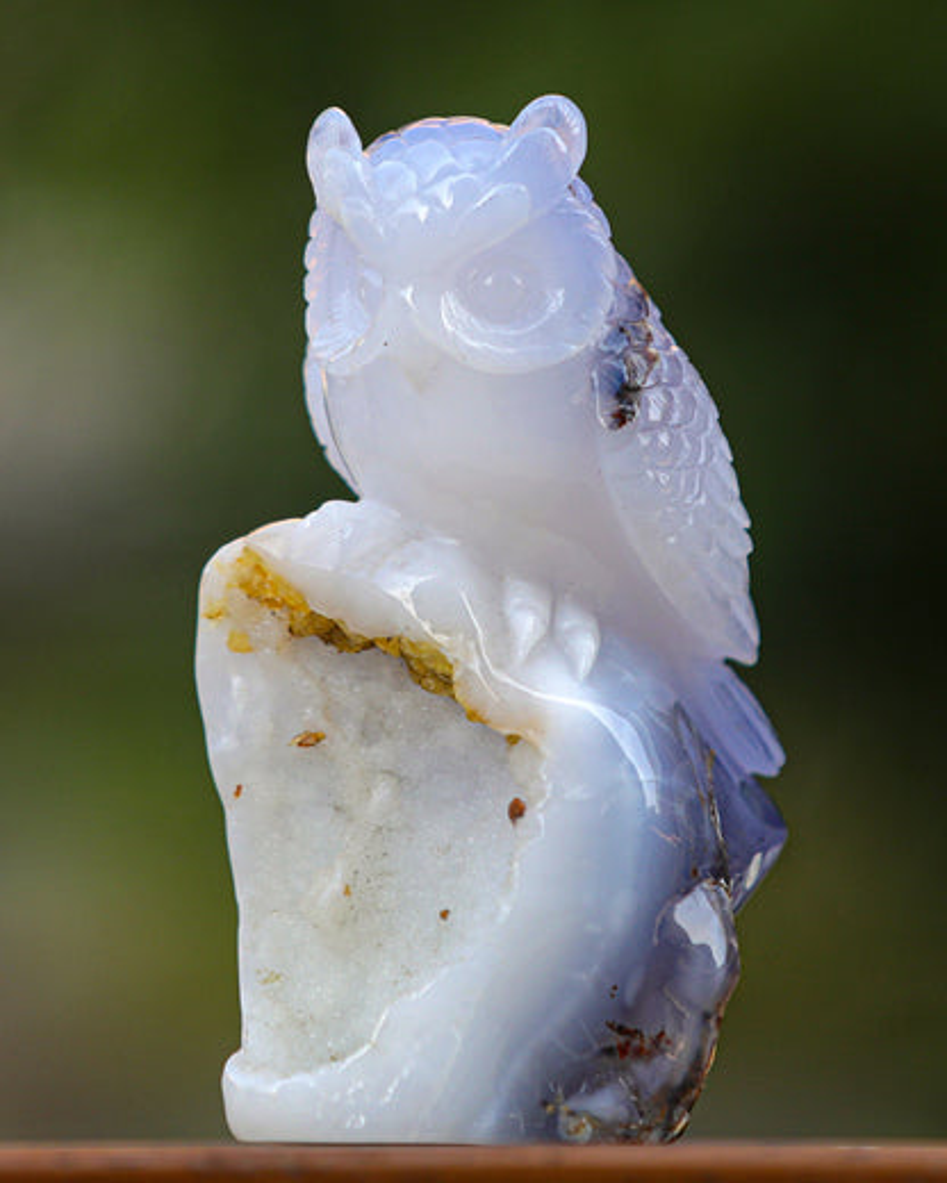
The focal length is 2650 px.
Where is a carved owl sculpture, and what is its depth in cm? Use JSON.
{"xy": [490, 679], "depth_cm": 23.1}
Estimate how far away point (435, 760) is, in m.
0.238
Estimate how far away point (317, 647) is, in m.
0.242
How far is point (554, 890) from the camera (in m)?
0.225
